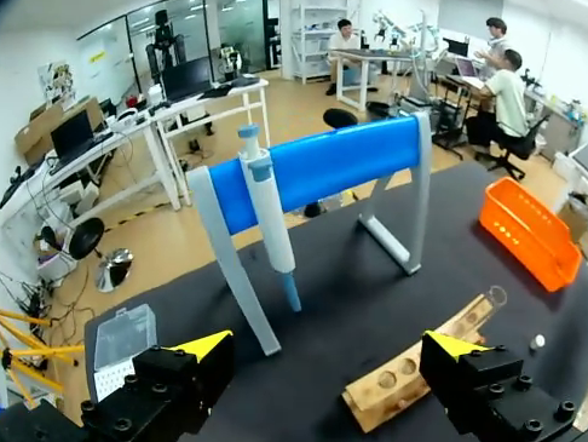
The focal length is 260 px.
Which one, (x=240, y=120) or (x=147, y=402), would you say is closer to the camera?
(x=147, y=402)

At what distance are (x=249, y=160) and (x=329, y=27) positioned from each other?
4804 millimetres

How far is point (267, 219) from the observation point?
0.752 feet

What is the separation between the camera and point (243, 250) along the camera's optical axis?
0.502m

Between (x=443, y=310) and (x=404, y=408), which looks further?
(x=443, y=310)

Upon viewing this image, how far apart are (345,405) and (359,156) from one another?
12.92 inches

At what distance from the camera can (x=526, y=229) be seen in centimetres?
36.4

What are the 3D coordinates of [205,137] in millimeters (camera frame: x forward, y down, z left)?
(2747, -968, 1041)

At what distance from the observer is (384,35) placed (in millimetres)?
2408

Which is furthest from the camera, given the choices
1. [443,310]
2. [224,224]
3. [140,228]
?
[140,228]

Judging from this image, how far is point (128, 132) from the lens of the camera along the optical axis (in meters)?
1.267

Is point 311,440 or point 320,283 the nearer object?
point 311,440

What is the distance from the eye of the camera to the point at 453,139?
229.8 centimetres

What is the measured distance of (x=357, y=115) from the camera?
9.236 ft

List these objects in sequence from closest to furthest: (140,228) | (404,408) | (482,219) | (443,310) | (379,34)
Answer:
(404,408), (443,310), (482,219), (140,228), (379,34)

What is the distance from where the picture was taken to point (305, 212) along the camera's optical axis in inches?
65.77

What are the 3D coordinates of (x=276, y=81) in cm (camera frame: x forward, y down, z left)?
(424.1, -256.1, 38.7)

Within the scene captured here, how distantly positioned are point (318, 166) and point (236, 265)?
13.3 centimetres

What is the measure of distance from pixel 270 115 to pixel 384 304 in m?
2.984

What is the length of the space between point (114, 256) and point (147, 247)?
0.289 metres

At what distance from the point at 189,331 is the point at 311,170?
1.093 ft

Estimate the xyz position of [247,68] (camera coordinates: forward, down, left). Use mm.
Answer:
(4936, -3384, 1123)

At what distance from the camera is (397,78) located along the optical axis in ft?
14.012
